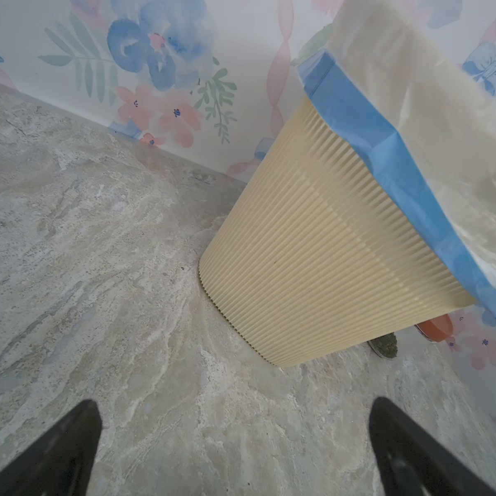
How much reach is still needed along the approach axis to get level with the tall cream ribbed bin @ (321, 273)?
~15.5 centimetres.
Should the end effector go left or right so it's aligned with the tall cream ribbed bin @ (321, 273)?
Right.
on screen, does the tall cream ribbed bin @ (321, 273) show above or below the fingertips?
Above.
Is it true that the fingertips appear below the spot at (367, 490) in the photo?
No.
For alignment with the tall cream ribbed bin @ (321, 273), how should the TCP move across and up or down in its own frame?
Right: 7.9 centimetres, down: 4.1 centimetres.
